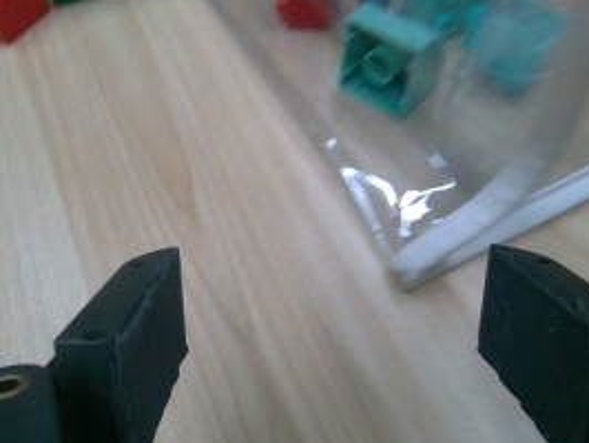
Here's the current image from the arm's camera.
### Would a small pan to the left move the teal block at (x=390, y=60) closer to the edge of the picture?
Yes.

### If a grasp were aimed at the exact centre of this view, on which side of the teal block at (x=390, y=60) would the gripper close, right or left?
Left.

